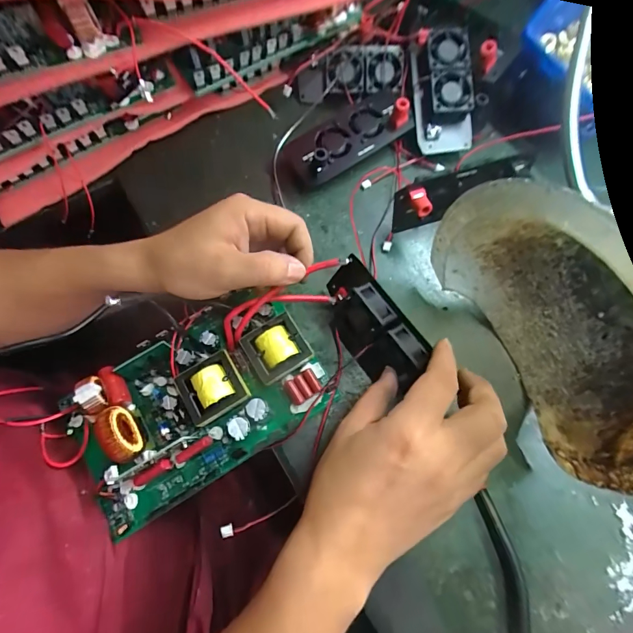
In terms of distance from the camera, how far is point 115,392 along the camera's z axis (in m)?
0.321

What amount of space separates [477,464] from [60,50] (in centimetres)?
45.3

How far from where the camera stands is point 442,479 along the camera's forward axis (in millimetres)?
225

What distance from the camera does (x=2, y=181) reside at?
1.245ft

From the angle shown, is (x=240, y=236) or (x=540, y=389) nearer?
(x=240, y=236)

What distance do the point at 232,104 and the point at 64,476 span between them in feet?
1.440

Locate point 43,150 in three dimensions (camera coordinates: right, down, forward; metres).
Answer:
(-0.264, -0.161, 0.367)

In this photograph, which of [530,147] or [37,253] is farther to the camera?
[530,147]

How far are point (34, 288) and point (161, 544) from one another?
239 mm

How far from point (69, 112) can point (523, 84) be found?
0.487 meters

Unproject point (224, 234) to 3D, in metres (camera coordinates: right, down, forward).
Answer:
(-0.065, -0.057, 0.267)

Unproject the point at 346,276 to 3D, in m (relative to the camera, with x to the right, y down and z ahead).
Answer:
(0.027, -0.036, 0.340)

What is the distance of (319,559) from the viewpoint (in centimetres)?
22.3

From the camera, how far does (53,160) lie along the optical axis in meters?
0.388

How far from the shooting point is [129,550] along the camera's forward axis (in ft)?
1.002

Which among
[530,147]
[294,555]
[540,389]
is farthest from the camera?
[530,147]

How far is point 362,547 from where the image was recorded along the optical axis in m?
0.220

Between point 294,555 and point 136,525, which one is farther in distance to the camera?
point 136,525

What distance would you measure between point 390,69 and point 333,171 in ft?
0.512

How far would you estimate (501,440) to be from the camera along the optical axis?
0.241m

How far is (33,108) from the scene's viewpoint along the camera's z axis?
0.357 metres

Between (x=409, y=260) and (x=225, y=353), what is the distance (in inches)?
7.94

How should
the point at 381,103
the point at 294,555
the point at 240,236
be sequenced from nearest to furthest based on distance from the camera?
the point at 294,555, the point at 240,236, the point at 381,103
